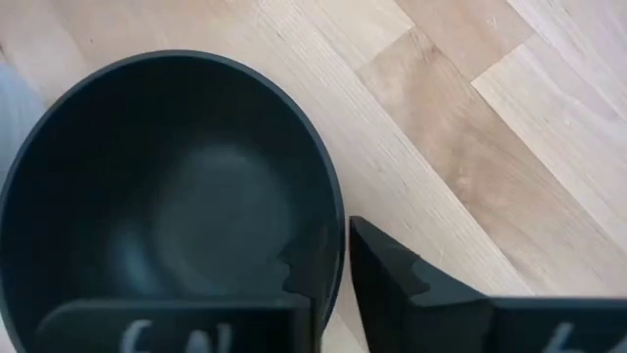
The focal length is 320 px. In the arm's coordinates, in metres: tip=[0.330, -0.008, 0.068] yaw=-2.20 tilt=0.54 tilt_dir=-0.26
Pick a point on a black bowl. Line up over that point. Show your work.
Black bowl: at (168, 197)
Where the gripper would land: (357, 225)
Gap right in the picture ≈ -0.097 m
Gap up in the picture ≈ 0.015 m
Picture right, in the arm's axes = (cos(yaw), sin(yaw)) = (cos(-2.20), sin(-2.20)) = (-0.589, -0.808)
Picture up, in the arm's axes = (-sin(yaw), cos(yaw)) = (0.808, -0.589)
Move = gap right × picture right + gap up × picture up = -0.097 × (-0.589, -0.808) + 0.015 × (0.808, -0.589) = (0.069, 0.070) m
New position = tip + move = (0.330, -0.008) + (0.069, 0.070) = (0.399, 0.062) m
Length of the move = √(0.069² + 0.070²) = 0.098 m
Lined up to begin with (within 0.02 m)? 0.098 ≥ 0.02, so no
